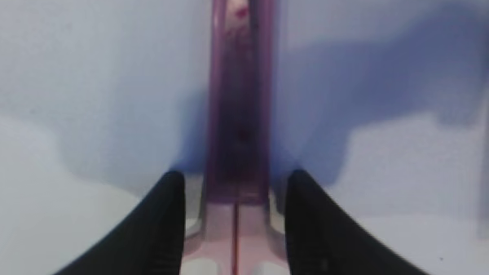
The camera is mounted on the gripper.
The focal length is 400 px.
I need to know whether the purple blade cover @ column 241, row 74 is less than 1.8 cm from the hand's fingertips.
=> No
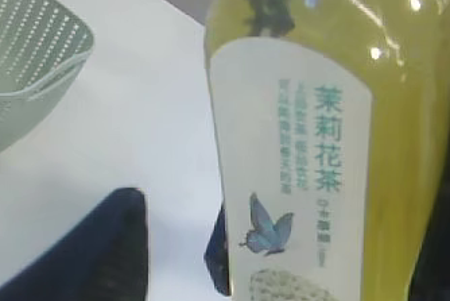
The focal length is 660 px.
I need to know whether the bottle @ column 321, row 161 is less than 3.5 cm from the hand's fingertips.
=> No
